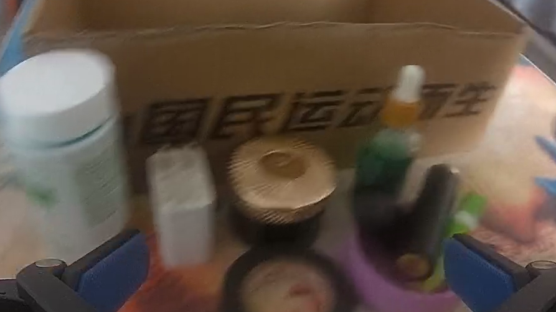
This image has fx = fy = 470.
If the image were spun a whole turn in its own plane, would the dropper bottle seen at [386, 156] lie to the right or left of the gold lid seen at [282, 178]?
a) left b) right
Answer:
b
To make the gold lid seen at [282, 178] bump the dropper bottle seen at [386, 156] by a sideways shove, should the shove go rightward or leftward, as the camera sees it?
a) rightward b) leftward
Answer:
a
